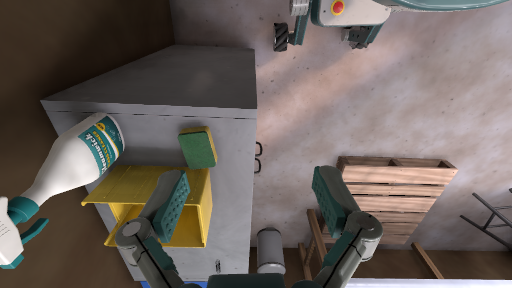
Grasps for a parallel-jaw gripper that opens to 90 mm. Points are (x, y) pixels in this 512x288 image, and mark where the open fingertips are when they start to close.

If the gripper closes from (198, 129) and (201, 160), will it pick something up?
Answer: No

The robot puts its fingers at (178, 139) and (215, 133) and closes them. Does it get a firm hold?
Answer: Yes

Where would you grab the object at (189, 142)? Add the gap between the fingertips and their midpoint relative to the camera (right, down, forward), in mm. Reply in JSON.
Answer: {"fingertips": [[177, 130], [215, 133]], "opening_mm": 85, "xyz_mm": [-132, -27, 465]}

